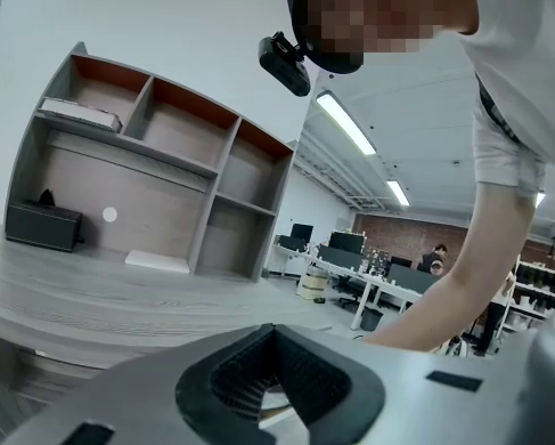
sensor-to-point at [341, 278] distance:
4.21 m
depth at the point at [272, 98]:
0.74 m
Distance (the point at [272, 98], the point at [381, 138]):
2.64 m
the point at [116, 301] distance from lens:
0.21 m
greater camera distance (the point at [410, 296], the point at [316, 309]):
the point at [316, 309]
